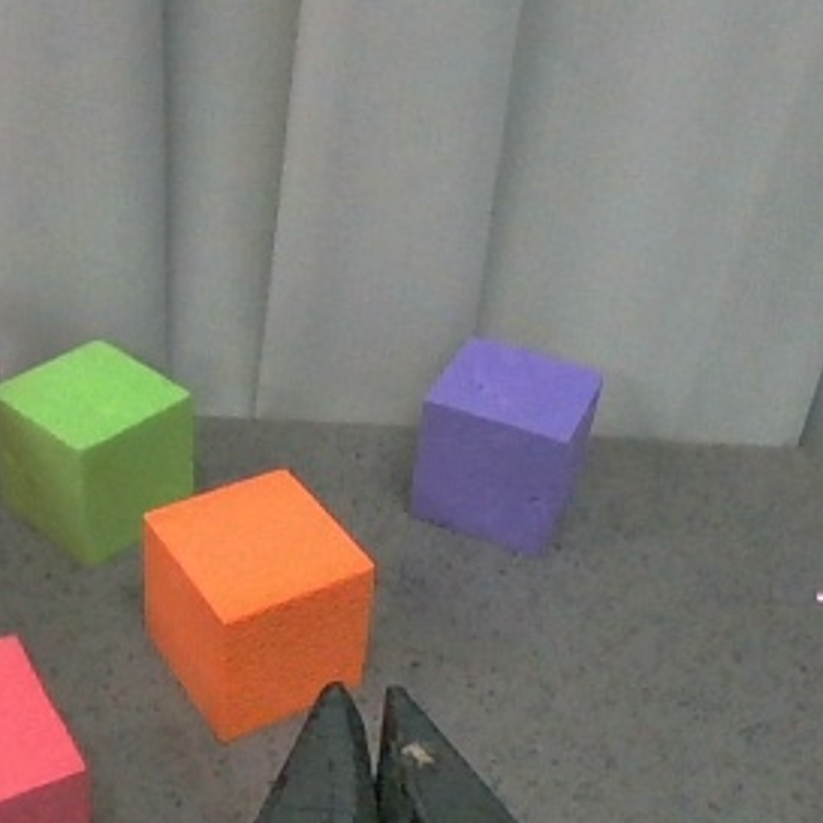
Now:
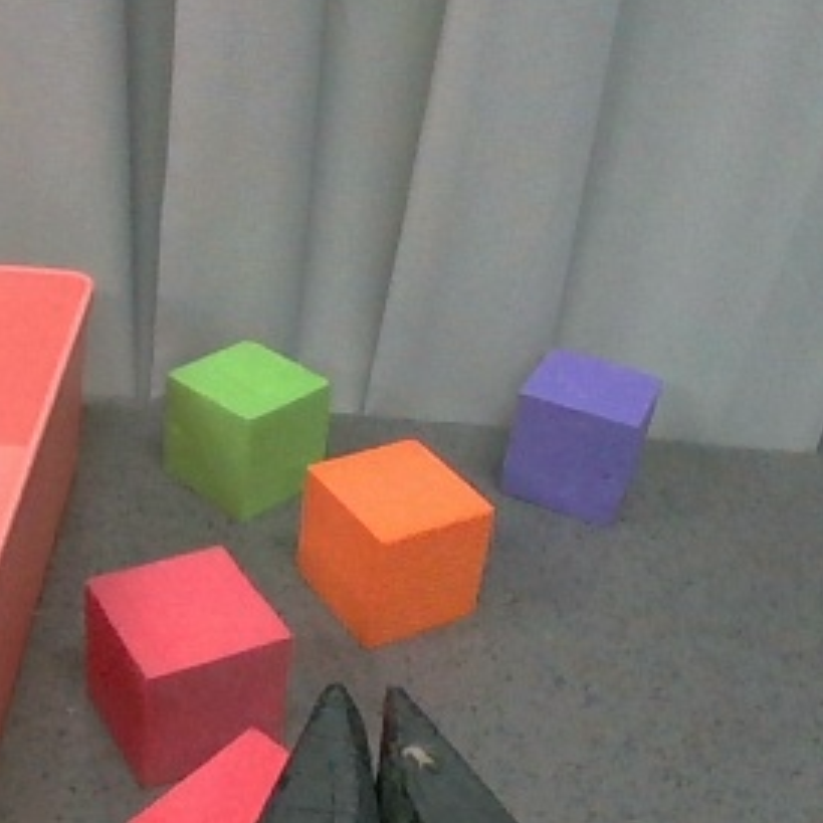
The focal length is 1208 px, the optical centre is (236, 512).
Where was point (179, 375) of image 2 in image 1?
[4, 390]
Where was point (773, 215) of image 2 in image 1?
[737, 168]
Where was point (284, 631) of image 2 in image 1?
[75, 760]
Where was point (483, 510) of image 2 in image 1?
[361, 568]
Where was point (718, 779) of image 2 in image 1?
out of view
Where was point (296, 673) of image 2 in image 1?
[127, 787]
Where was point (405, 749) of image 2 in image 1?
on the gripper
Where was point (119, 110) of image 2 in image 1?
out of view
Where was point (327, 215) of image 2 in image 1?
[191, 183]
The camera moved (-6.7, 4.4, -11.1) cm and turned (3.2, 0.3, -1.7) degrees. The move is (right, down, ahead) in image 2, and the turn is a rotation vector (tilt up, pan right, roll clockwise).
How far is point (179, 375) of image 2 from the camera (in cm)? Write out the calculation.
In image 1: (4, 390)
Lens distortion: small
Corrected for the turn = (4, 390) rotated by (-3.2, -0.3, 1.7) degrees = (1, 451)
Disparity in x = 1 - 179 = -178 px
Pixels from centre = 1 - 236 = -235 px
Depth = (focal length * move right - pixels from centre * move ahead) / disparity = (1208 * (-6.7) - (-235) * (-11.1)) / (-178) = (-8093.6 - 2608.5) / (-178) = -10702.1 / (-178) = 60.1 cm
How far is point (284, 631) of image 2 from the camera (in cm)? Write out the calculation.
In image 1: (75, 760)
Lens distortion: small
Corrected for the turn = (75, 760) rotated by (-3.2, -0.3, 1.7) degrees = (58, 826)
Disparity in x = 58 - 284 = -226 px
Pixels from centre = 58 - 236 = -178 px
Depth = (focal length * move right - pixels from centre * move ahead) / disparity = (1208 * (-6.7) - (-178) * (-11.1)) / (-226) = (-8093.6 - 1975.8) / (-226) = -10069.4 / (-226) = 44.6 cm
